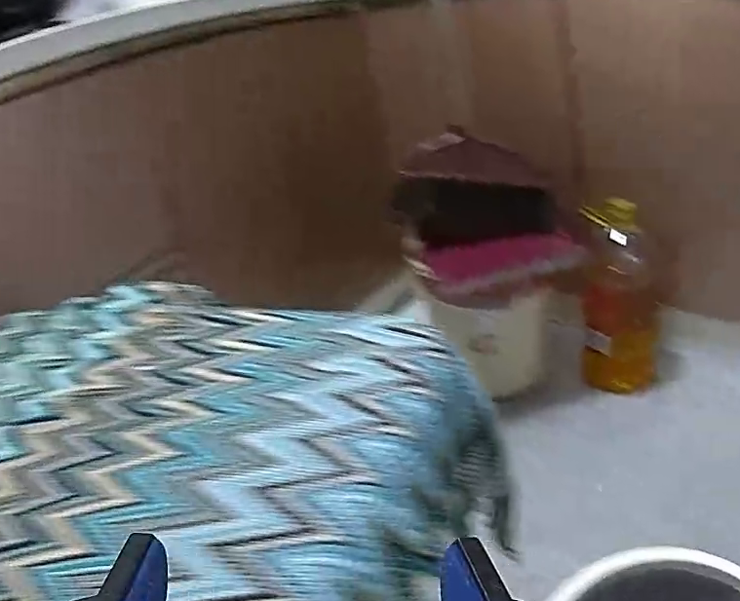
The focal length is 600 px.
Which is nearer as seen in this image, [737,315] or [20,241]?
[20,241]

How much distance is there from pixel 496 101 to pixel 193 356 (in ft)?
3.010

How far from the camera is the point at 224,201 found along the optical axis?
0.995 metres

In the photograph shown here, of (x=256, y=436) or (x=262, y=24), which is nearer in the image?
(x=256, y=436)

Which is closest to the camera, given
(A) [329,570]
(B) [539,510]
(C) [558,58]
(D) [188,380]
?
(A) [329,570]

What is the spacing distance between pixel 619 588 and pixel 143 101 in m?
0.872

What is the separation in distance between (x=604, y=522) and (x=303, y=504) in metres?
0.672

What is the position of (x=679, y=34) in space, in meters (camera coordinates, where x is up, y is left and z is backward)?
(0.489, -0.551, -0.896)

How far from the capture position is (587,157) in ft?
3.651

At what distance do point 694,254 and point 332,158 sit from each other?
0.753m

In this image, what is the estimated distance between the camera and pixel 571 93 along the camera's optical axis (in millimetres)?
1067

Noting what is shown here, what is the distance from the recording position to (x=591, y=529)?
803 mm

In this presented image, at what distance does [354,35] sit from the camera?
1229 mm

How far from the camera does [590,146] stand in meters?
1.097

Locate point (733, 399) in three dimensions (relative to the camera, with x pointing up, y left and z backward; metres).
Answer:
(-0.160, -0.705, -0.997)

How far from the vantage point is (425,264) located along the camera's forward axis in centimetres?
101.3

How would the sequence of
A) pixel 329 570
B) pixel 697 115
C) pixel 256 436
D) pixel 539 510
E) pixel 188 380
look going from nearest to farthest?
pixel 329 570
pixel 256 436
pixel 188 380
pixel 539 510
pixel 697 115

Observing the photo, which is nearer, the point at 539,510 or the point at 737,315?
the point at 539,510

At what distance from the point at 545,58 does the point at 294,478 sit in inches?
39.62

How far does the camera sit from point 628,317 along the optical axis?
1.017m

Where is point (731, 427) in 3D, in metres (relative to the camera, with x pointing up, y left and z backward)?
(-0.199, -0.663, -0.935)

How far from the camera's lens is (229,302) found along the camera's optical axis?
1034mm

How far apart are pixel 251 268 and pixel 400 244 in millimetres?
500
